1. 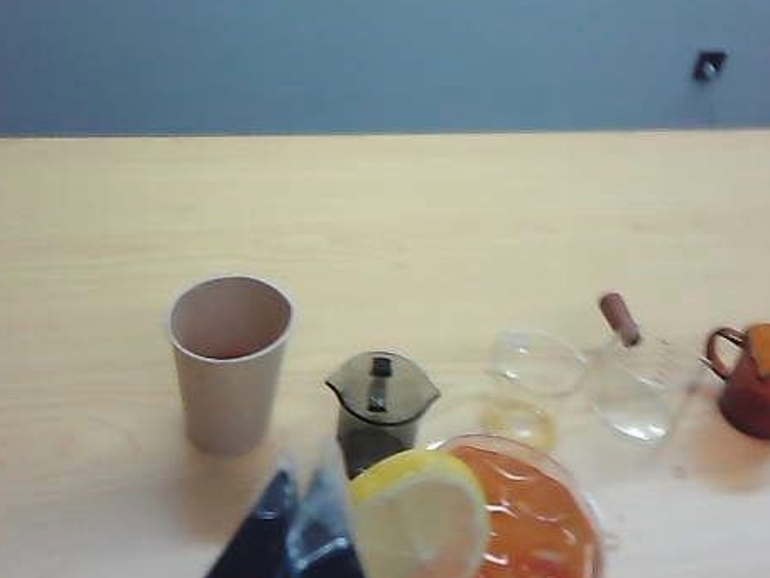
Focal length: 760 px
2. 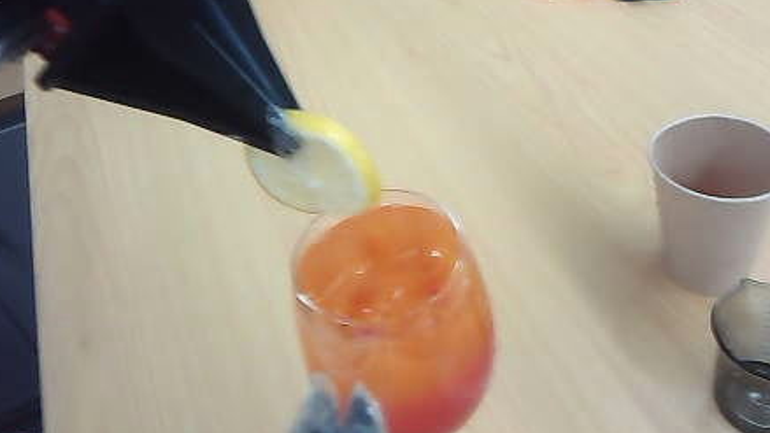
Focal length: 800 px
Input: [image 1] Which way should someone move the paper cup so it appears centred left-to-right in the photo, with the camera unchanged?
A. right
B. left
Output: A.
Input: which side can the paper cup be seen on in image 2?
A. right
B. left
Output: A.
